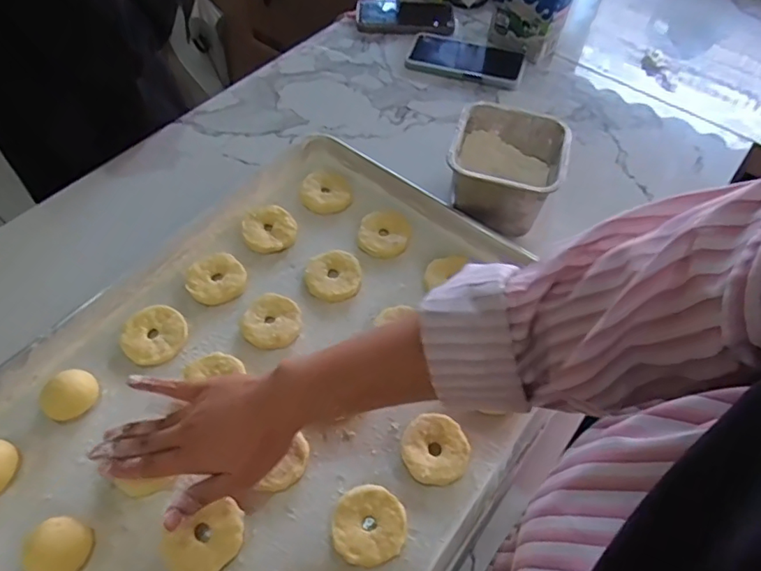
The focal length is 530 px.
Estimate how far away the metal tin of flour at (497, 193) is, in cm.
59.4
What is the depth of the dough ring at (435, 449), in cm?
45.9
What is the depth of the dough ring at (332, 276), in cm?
55.7
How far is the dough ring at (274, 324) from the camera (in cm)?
52.3
